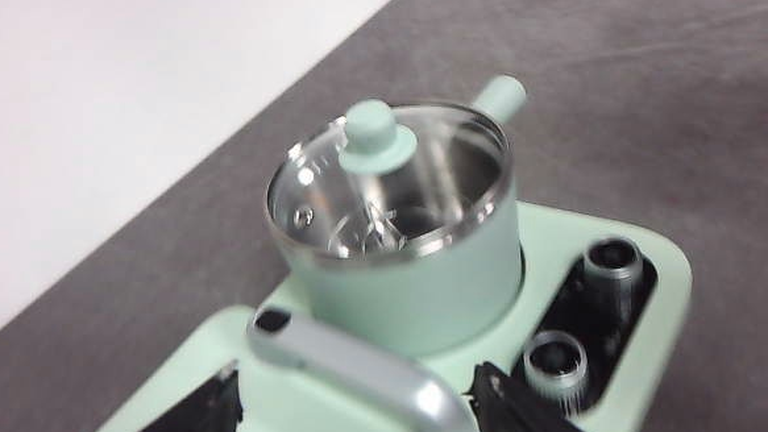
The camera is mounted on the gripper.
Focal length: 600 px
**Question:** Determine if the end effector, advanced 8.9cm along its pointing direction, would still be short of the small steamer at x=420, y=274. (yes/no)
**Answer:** Yes.

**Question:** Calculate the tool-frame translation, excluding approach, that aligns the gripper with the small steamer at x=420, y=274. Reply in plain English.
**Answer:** Move the gripper 3.4cm to the right and 6.1cm down.

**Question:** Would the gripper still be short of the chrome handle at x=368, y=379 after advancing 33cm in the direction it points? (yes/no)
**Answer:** No.

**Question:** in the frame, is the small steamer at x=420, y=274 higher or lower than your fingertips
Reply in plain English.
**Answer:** The small steamer at x=420, y=274 is higher in the frame.

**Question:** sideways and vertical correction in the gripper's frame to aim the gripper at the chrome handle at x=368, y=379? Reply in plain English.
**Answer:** It's 0.5cm to the right and 9.5cm down.

